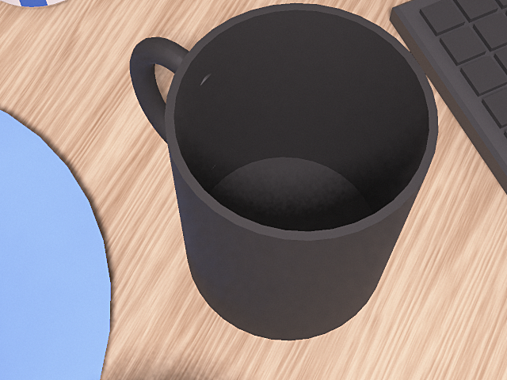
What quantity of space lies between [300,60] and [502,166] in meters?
0.12

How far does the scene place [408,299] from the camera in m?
0.37

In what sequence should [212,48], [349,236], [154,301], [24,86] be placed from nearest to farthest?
[349,236]
[212,48]
[154,301]
[24,86]

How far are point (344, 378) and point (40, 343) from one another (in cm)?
12.7

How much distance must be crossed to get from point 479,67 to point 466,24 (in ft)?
0.09

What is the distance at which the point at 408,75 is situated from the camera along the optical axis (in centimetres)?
28.7

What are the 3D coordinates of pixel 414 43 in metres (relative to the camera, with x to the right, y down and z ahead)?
(0.079, -0.072, 0.413)

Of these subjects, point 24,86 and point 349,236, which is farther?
point 24,86

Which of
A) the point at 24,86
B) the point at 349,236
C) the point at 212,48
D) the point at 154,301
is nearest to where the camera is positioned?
the point at 349,236

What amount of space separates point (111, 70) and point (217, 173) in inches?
3.33

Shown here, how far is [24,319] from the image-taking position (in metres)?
0.35

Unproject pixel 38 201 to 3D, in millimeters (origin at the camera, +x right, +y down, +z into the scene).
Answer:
(-95, 5, 372)

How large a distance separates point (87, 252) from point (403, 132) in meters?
0.14

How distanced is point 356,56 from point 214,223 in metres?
0.09

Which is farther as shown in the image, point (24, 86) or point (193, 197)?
point (24, 86)

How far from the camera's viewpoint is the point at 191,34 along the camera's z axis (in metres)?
0.43

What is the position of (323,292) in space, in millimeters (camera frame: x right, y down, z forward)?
(25, 37, 305)

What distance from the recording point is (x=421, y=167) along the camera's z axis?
0.27 m

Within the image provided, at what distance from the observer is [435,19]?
41.1 cm

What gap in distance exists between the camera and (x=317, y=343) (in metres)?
0.36

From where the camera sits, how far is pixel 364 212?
0.38 m

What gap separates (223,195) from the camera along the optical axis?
38.4 centimetres
